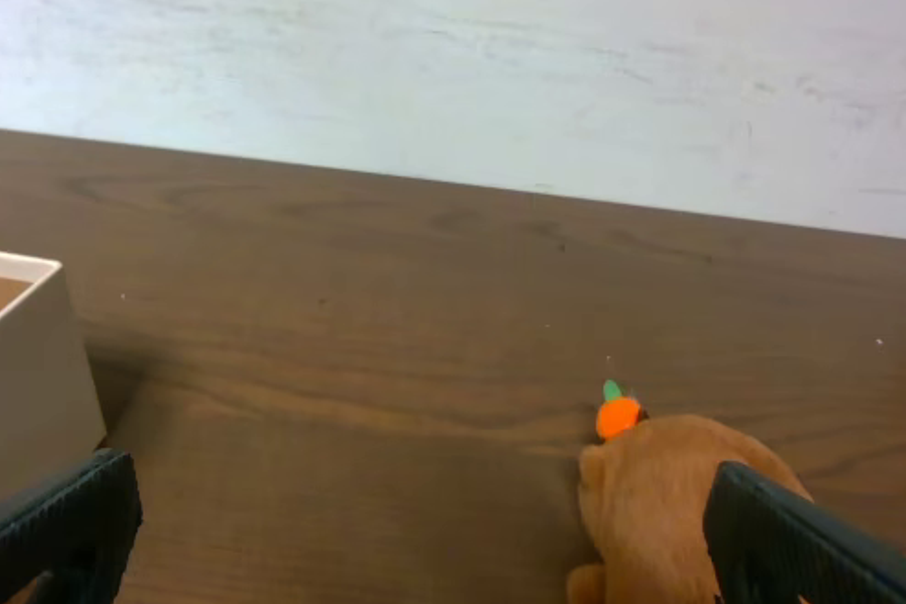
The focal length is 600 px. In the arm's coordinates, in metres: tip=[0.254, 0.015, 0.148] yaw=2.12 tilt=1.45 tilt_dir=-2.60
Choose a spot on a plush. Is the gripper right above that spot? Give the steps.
Plush: at (648, 472)
Spot straight below the gripper: below the image
Error right in the image ≈ 0.092 m
Error up in the image ≈ 0.093 m
Image right, in the arm's axes = (cos(yaw), sin(yaw)) = (cos(2.12), sin(2.12)) = (-0.522, 0.853)
Image up, in the arm's axes = (-sin(yaw), cos(yaw)) = (-0.853, -0.522)
Move = error right × image right + error up × image up = 0.092 × (-0.522, 0.853) + 0.093 × (-0.853, -0.522) = (-0.127, 0.030) m
Goal = tip + move = (0.254, 0.015) + (-0.127, 0.030) = (0.127, 0.045) m
Distance to move = √((-0.127)² + 0.030²) = 0.130 m
Lined up (within 0.02 m)? 0.130 ≥ 0.02, so no
